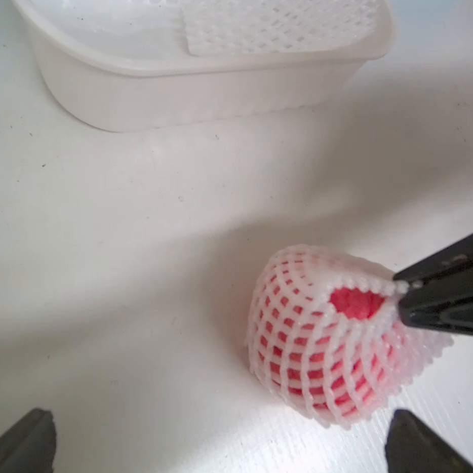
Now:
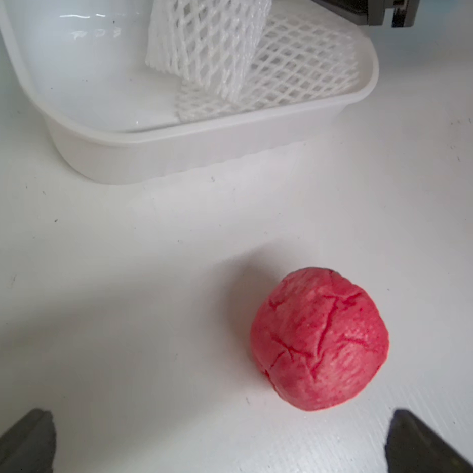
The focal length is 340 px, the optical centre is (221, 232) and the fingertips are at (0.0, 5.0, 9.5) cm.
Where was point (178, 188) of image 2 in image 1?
[180, 142]
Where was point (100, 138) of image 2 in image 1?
[100, 60]
